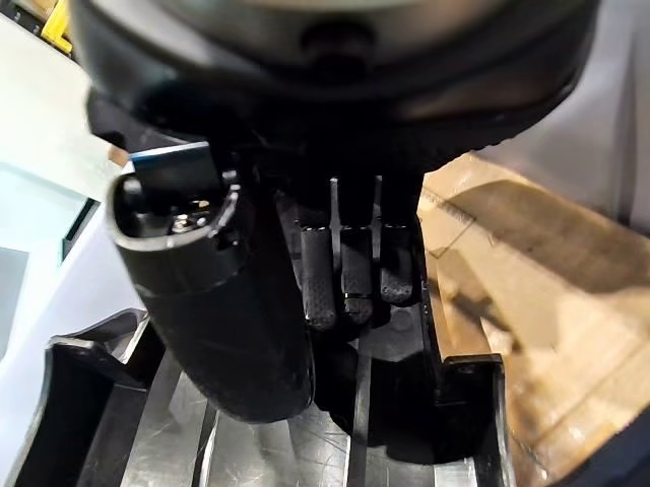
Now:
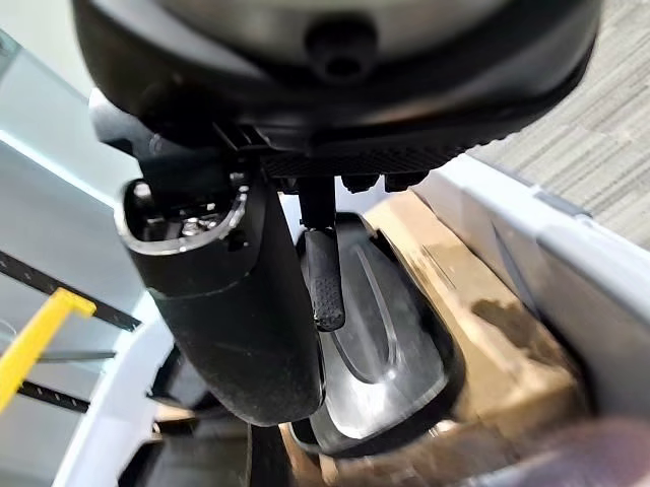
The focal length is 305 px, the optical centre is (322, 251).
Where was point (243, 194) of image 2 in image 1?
moved
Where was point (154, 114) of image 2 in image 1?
on the gripper
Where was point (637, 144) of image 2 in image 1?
hidden
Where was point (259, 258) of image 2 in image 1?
on the gripper
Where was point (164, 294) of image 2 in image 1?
on the gripper
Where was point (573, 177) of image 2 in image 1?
hidden
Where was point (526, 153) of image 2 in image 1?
hidden
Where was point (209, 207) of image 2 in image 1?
moved
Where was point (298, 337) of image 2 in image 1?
on the gripper
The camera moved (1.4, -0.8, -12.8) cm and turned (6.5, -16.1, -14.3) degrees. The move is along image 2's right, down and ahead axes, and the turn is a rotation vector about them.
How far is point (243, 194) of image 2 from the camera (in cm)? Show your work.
Match in image 1: it moved, so can't triangulate
Depth by eye ≈ 6.1 cm
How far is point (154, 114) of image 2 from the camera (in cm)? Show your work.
Match in image 1: it moves with the camera, so can't triangulate
Depth by eye ≈ 5.4 cm
